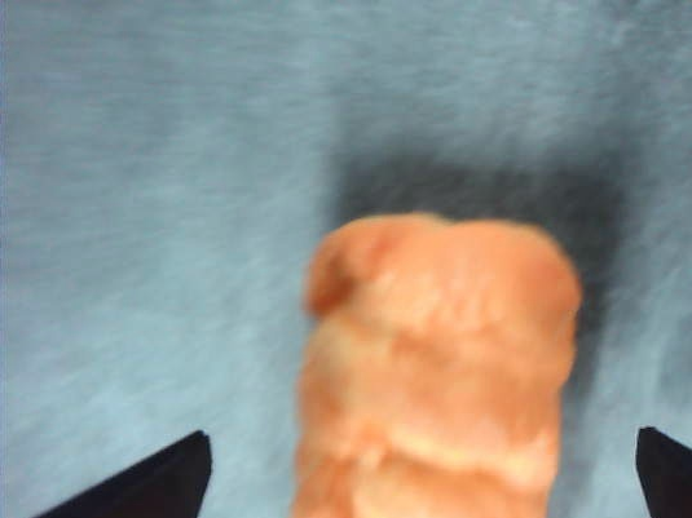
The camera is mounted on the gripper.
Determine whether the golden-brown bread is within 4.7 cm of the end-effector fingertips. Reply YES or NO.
YES
